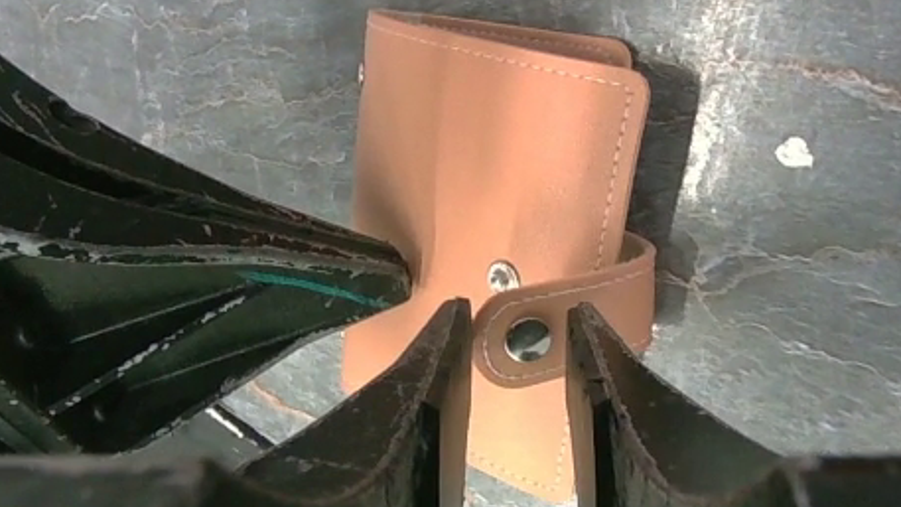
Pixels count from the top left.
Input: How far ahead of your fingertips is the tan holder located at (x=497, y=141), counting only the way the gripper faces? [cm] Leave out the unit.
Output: 4.2
